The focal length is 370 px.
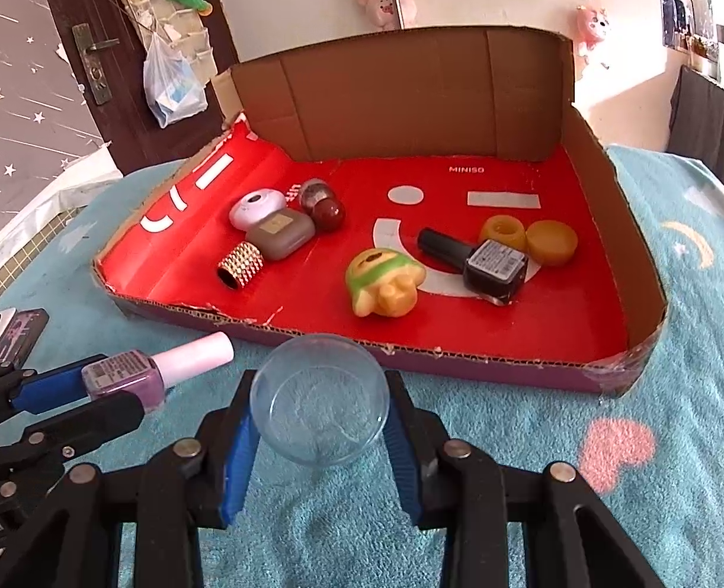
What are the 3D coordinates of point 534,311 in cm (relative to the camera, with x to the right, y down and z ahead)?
(10.6, 1.1, 20.6)

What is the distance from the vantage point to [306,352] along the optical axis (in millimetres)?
100

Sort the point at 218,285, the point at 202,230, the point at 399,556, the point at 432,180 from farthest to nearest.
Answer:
the point at 432,180
the point at 202,230
the point at 218,285
the point at 399,556

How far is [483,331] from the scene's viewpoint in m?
0.20

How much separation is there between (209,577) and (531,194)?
35.8cm

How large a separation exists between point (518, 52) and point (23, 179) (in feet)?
2.90

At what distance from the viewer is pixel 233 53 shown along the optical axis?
1.20m

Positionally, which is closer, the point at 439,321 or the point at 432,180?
the point at 439,321

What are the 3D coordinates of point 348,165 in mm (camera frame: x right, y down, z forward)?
(-13, -141, 381)

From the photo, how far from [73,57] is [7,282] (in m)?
0.61

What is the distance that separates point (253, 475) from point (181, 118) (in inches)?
44.04

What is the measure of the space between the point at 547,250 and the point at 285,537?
0.23 meters

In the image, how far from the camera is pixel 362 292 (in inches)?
7.99

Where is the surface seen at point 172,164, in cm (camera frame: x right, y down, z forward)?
(-32.5, -22.7, 54.1)

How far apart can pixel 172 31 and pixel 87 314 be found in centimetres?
108.2

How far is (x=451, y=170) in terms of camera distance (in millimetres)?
340

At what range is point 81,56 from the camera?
22.85 inches

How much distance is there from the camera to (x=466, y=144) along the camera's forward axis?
33.8 centimetres

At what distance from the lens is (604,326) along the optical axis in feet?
0.56

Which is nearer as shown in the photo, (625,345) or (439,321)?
(625,345)

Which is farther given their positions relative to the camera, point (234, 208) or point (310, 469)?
point (234, 208)

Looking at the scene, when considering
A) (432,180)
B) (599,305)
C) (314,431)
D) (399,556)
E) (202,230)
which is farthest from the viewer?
(432,180)

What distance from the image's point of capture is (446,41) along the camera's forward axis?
26.7 centimetres
